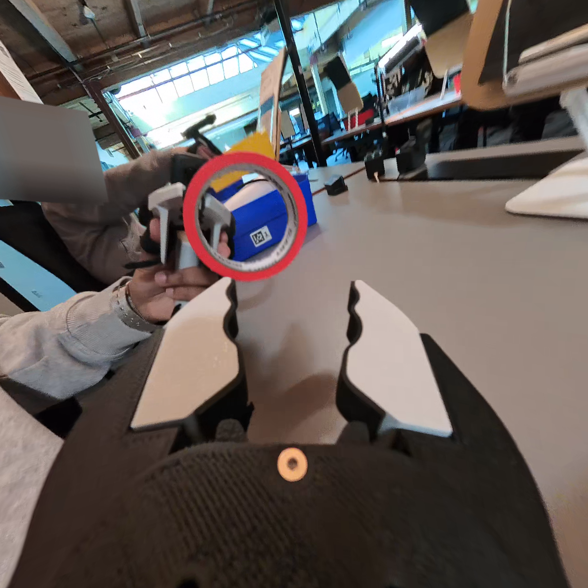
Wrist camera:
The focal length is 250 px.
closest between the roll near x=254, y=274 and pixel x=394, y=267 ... The roll near x=254, y=274
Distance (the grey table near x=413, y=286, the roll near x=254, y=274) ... 7 in
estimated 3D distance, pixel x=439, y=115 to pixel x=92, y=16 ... 196 in
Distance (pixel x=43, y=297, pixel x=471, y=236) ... 185 in
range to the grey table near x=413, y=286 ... 10 in
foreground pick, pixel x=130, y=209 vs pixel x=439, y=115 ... Pixel x=130, y=209
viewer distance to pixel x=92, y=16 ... 136 in
